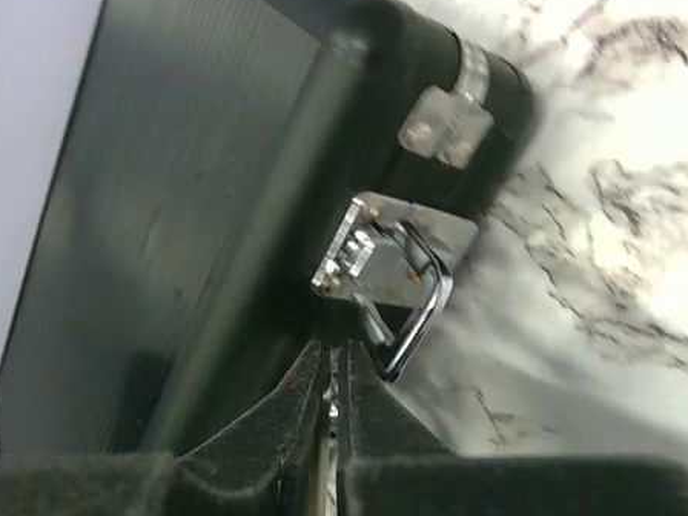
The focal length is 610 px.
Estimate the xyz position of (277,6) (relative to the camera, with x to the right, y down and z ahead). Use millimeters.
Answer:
(-16, -59, 144)

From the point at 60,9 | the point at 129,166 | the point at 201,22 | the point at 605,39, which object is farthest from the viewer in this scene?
the point at 60,9

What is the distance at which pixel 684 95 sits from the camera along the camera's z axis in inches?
5.11

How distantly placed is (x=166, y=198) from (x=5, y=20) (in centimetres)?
41.2

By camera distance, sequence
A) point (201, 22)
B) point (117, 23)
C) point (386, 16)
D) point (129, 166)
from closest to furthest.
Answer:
1. point (386, 16)
2. point (201, 22)
3. point (129, 166)
4. point (117, 23)

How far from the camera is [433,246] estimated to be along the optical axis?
0.495ft

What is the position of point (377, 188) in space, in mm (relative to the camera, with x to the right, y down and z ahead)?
(8, -16, 138)

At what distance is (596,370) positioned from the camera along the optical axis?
0.434 ft

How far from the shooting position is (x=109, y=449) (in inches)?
7.54

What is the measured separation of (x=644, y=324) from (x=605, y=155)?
42 millimetres

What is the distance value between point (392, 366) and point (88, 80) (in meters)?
0.21

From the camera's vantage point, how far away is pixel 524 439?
14.4 cm

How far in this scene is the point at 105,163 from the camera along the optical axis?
24.0cm

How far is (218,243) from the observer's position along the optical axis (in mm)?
152

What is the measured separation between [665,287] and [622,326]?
12 mm

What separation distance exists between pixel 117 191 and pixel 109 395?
0.241ft

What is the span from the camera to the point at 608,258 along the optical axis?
137mm

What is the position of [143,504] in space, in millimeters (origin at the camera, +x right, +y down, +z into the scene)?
(-11, 13, 32)

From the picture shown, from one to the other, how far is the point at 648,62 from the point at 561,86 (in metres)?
0.02

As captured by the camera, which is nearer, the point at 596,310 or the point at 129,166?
the point at 596,310

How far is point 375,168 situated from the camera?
0.440 ft

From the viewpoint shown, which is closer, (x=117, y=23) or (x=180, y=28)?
(x=180, y=28)

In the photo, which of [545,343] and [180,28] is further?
[180,28]
